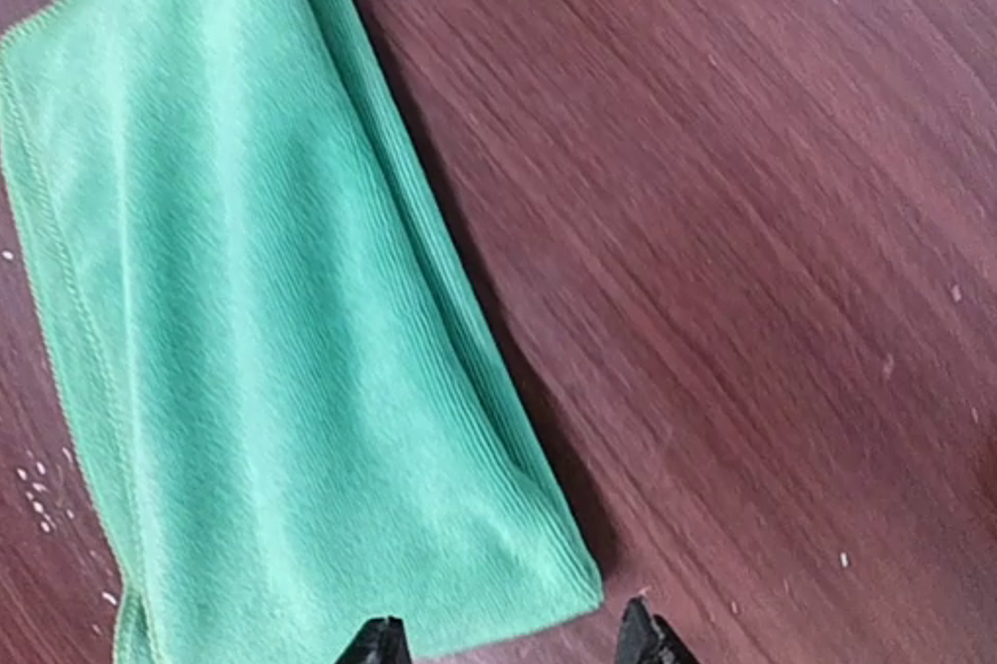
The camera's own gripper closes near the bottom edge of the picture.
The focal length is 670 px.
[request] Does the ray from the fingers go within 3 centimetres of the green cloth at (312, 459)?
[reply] no
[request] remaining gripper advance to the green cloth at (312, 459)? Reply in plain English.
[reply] Along the gripper's pointing direction, the green cloth at (312, 459) lies ahead of the fingertips by 3.1 inches.
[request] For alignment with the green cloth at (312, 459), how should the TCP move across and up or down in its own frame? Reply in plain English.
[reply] Aligning the claw with the green cloth at (312, 459) in the gripper's frame takes 2.2 inches to the left and 1.0 inches down.
